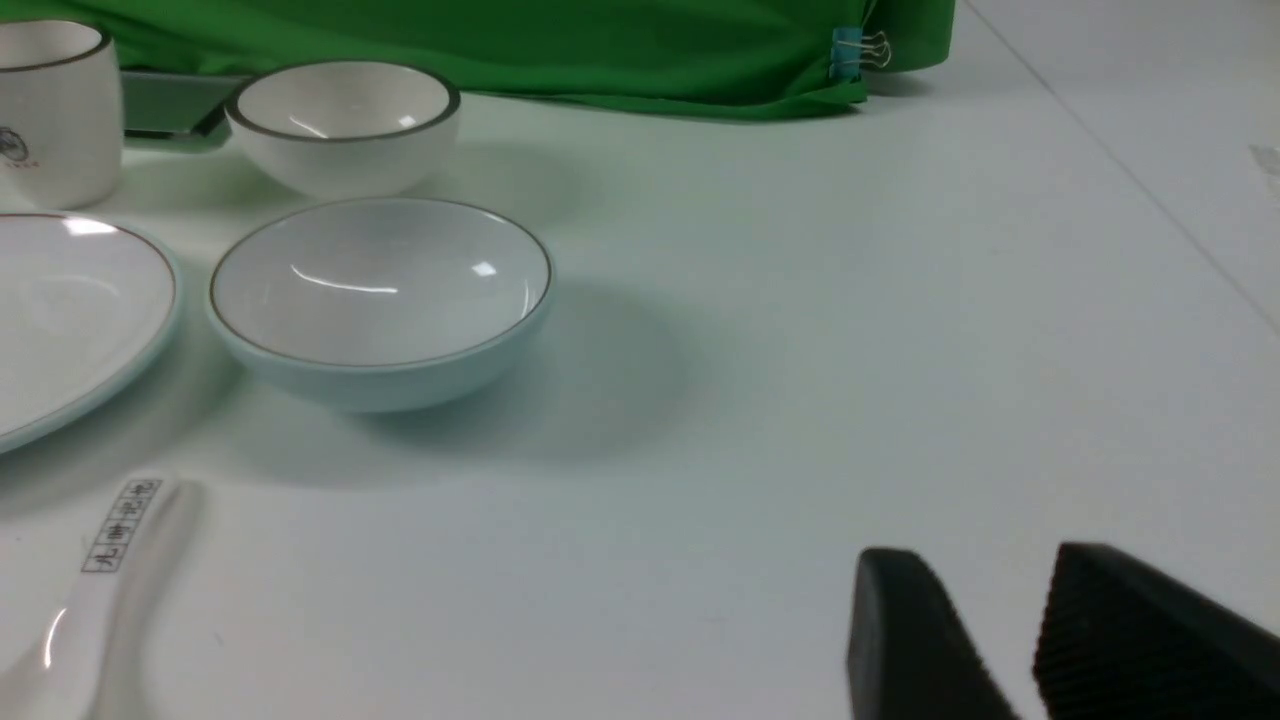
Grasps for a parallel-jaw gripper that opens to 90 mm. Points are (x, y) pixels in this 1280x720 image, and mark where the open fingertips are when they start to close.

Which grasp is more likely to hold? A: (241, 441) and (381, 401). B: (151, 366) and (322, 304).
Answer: B

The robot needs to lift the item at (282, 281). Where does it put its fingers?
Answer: [[189, 329], [301, 318]]

